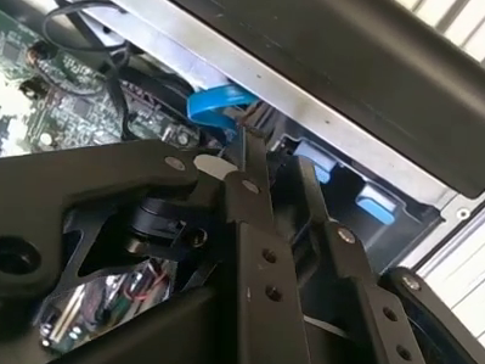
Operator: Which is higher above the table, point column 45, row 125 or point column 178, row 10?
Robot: point column 178, row 10
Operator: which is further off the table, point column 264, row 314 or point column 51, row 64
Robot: point column 264, row 314
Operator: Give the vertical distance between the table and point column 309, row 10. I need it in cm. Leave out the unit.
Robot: 15.5
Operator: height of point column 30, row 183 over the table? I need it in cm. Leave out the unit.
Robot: 24.8
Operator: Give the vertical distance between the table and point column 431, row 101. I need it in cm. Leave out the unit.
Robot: 15.6
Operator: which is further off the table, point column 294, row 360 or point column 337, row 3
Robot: point column 294, row 360
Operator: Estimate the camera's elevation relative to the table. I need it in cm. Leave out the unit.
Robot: 31.6
